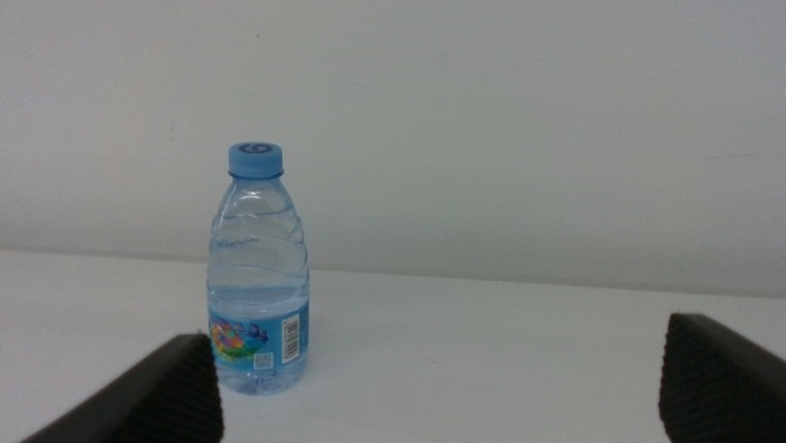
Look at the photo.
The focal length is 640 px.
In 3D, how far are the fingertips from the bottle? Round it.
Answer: 31 centimeters
